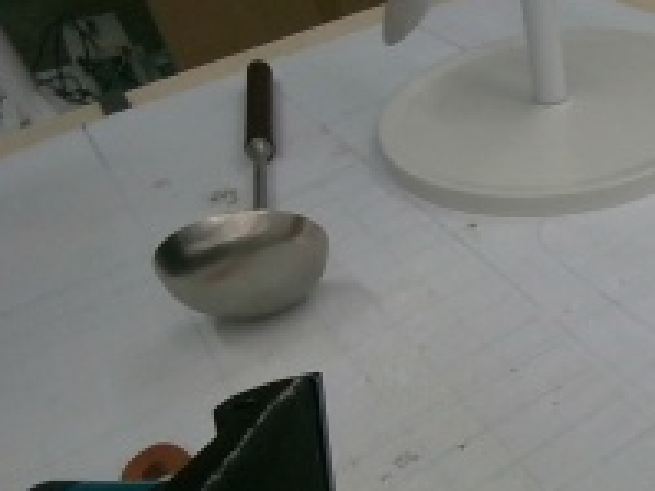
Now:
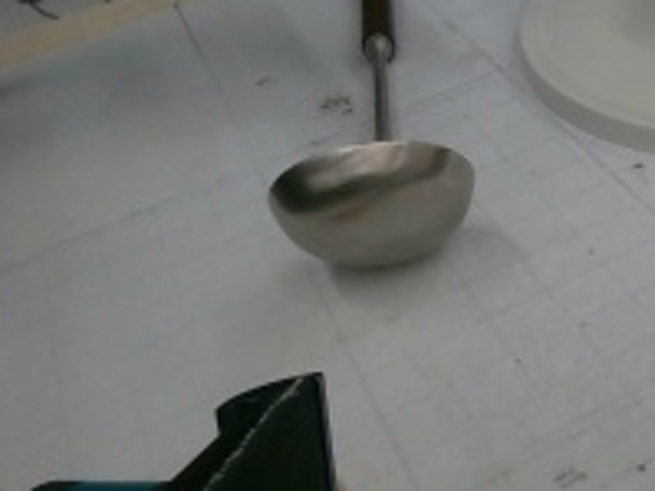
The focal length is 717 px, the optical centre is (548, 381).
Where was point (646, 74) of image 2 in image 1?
[478, 154]
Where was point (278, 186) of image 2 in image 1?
[159, 254]
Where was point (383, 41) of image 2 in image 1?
[263, 143]
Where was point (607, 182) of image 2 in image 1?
[446, 239]
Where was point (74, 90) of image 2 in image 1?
out of view
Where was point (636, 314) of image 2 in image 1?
[464, 335]
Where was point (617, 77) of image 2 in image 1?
[455, 158]
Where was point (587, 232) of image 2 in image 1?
[428, 278]
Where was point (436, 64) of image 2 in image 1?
[309, 159]
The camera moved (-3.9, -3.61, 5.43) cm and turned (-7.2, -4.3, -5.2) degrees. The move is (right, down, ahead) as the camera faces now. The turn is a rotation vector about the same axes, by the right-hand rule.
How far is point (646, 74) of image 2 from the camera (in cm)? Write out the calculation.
Same point in image 1: (478, 154)
Lens distortion: small
Without the rotation = (478, 154) rotated by (7.2, 4.3, 5.2) degrees = (556, 48)
Parallax in x = 556 - 646 = -90 px
Pixels from centre = 556 - 548 = 8 px
Depth = (focal length * move right - pixels from centre * move ahead) / parallax = (717 * (-3.9) - 8 * 5.43) / (-90) = (-2796.3 - 43.44) / (-90) = -2839.74 / (-90) = 31.6 cm
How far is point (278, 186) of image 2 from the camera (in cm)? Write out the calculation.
Same point in image 1: (159, 254)
Lens distortion: small
Without the rotation = (159, 254) rotated by (7.2, 4.3, 5.2) degrees = (231, 132)
Parallax in y = 132 - 186 = -54 px
Pixels from centre = 132 - 381 = -249 px
Depth = (focal length * move down - pixels from centre * move ahead) / parallax = (717 * (-3.61) - (-249) * 5.43) / (-54) = (-2588.37 - (-1352.07)) / (-54) = -1236.3 / (-54) = 22.9 cm
